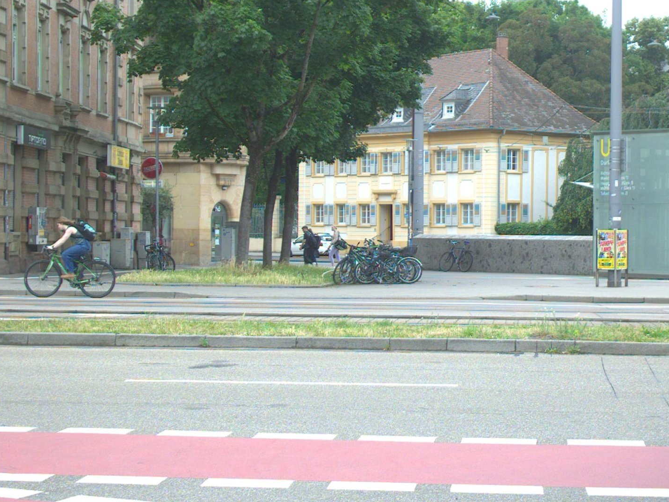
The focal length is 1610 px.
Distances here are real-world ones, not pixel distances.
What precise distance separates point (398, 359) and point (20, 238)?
2698cm

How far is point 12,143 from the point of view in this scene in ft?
133

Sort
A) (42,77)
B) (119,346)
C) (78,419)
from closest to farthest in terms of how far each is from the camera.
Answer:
(78,419) < (119,346) < (42,77)

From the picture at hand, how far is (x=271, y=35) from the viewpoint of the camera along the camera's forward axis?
34.8 metres

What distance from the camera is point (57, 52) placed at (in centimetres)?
4661

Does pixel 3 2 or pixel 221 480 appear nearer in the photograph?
pixel 221 480

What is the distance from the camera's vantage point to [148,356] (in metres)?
16.5

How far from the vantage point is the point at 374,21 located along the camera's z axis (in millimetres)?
35194

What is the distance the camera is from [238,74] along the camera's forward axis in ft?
124

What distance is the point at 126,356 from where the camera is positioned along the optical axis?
1657cm

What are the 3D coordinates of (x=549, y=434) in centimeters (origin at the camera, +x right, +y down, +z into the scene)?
(151, 127, 1123)

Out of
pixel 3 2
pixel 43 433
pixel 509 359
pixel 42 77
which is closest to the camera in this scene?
pixel 43 433

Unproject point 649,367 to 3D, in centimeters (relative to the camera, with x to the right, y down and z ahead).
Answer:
(305, 112, 1551)

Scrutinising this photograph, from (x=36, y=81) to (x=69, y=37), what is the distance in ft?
12.5

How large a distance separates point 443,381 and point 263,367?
79.0 inches

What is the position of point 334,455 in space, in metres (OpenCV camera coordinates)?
(0.00, 1.29, 10.19)

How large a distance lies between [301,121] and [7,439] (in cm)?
2900

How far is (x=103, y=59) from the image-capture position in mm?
51793

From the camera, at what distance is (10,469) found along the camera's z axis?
963 cm

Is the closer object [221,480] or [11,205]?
[221,480]

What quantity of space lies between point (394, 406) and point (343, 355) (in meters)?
4.11

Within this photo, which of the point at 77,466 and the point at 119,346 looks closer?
the point at 77,466

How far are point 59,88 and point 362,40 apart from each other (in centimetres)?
1170
